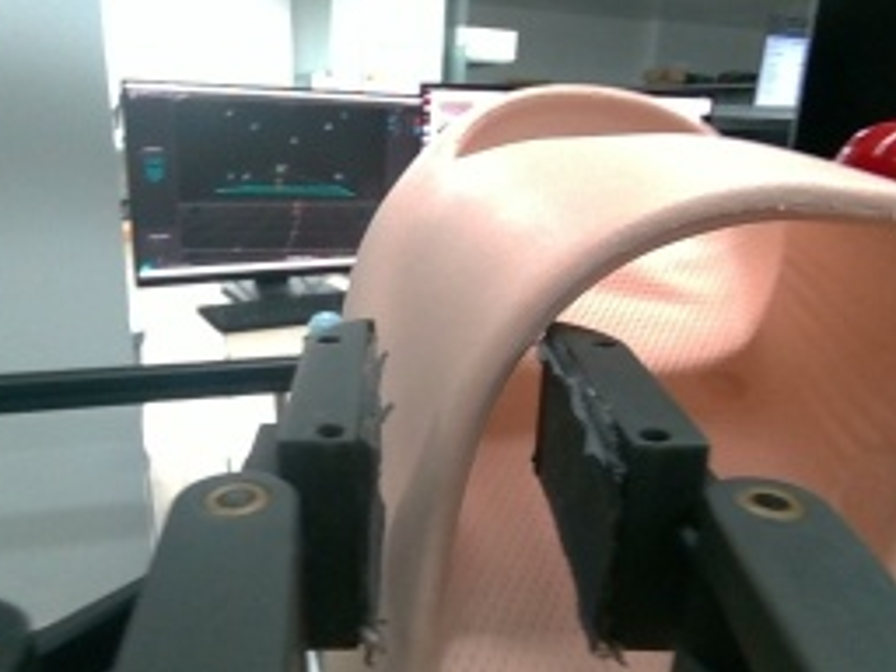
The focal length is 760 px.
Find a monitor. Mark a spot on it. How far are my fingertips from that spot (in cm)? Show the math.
Where the fingertips would meet: pixel (478, 449), depth ≈ 11.2 cm
Monitor: pixel (264, 166), depth ≈ 144.6 cm
Ahead = object depth - fingertip depth = 144.6 - 11.2 = 133.4 cm
Right of the fingertips ≈ -28.1 cm
Down from the fingertips ≈ -46.2 cm
Distance = √(ahead² + right² + down²) = √(133.4² + (-28.1)² + (-46.2)²) = 143.9 cm
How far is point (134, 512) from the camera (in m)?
1.542
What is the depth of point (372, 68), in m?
4.187
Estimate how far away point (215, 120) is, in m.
1.374
